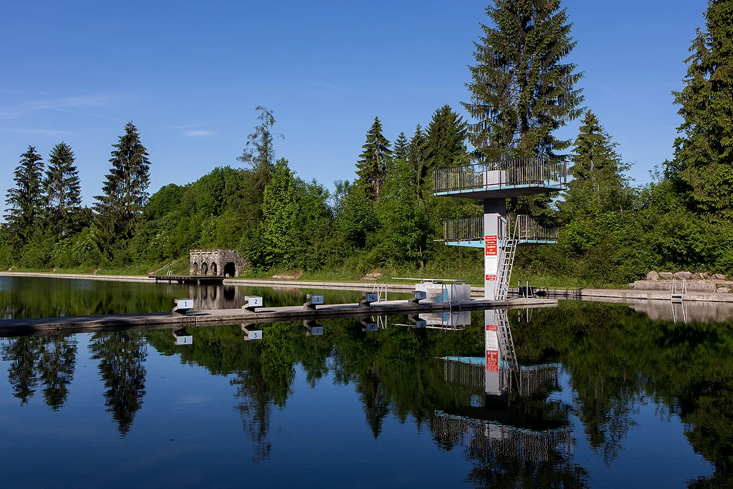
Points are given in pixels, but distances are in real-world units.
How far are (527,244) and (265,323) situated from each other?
14.1 m

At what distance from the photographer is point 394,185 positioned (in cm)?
6124

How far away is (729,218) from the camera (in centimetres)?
3722

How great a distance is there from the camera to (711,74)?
3895cm

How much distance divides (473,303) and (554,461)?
811 inches

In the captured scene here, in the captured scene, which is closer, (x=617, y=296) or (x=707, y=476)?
(x=707, y=476)

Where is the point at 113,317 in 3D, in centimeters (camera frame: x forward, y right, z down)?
(2130, -817, 237)

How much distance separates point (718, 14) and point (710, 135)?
7.39 m

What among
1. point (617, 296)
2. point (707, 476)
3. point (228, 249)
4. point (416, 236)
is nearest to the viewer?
point (707, 476)

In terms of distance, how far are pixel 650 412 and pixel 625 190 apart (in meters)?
42.0

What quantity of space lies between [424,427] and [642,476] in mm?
3073

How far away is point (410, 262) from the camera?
169ft

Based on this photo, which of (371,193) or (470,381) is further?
(371,193)

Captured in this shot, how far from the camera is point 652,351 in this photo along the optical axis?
16029mm

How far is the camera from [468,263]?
155 feet

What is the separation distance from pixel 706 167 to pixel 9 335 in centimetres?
3769

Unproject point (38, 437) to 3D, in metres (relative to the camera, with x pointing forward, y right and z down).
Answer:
(9.08, -4.47, 2.64)

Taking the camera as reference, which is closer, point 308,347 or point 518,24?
point 308,347

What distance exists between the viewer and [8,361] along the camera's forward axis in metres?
15.1

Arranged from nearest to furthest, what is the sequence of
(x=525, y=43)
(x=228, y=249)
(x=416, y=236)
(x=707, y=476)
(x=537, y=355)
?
(x=707, y=476), (x=537, y=355), (x=525, y=43), (x=416, y=236), (x=228, y=249)

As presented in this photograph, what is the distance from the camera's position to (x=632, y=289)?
37.9 m

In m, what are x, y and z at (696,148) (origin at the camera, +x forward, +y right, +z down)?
(38.86, 20.46, -5.95)

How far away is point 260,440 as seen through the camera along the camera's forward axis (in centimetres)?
889
